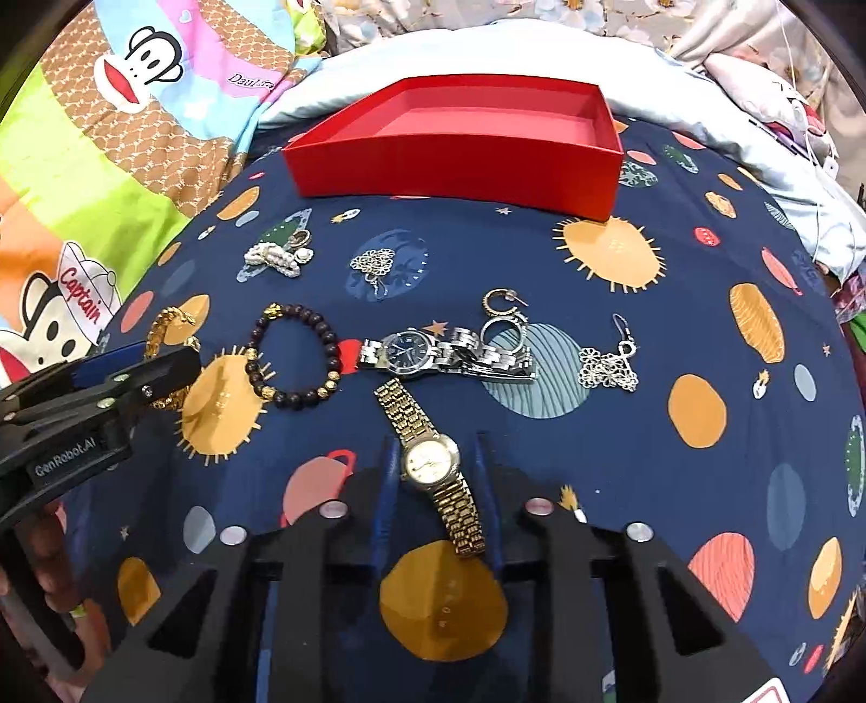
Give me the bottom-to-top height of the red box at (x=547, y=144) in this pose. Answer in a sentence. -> Its top is 5.1 centimeters up.
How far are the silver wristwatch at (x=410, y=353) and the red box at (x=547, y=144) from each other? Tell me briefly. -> Close to 13.7 centimeters.
